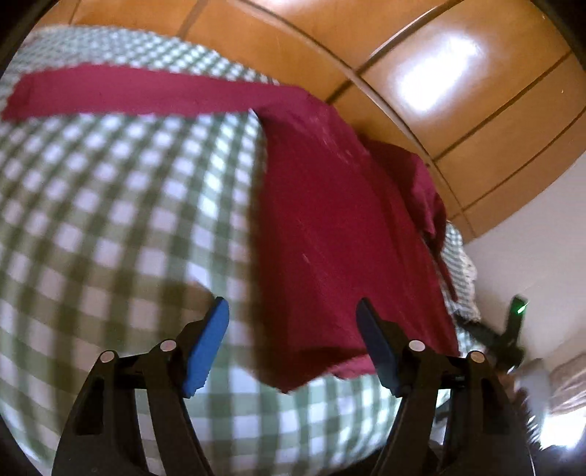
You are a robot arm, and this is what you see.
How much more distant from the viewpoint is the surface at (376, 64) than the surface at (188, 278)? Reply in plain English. The depth gap between the surface at (188, 278) and the farther surface at (376, 64) is 11.1 inches.
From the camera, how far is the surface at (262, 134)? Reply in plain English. The depth of the surface at (262, 134) is 10.7 inches.
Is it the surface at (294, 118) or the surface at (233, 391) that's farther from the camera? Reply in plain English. Between the surface at (233, 391) and the surface at (294, 118), the one that lies farther from the camera is the surface at (294, 118).
